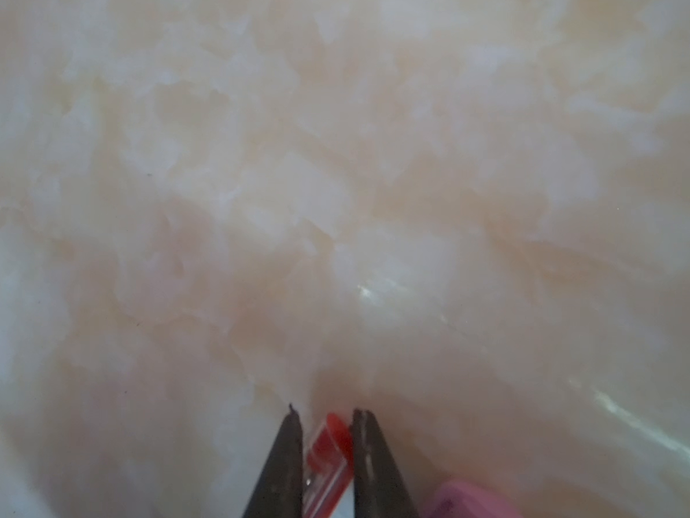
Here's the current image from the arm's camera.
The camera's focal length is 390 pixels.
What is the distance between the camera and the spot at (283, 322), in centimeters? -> 11.4 cm
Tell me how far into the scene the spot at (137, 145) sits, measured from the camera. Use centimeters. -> 13.3 cm
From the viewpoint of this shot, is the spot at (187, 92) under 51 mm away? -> nope
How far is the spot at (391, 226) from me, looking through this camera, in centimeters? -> 10.3 cm
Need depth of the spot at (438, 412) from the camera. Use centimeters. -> 10.0 cm
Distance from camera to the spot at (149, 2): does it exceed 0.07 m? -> yep
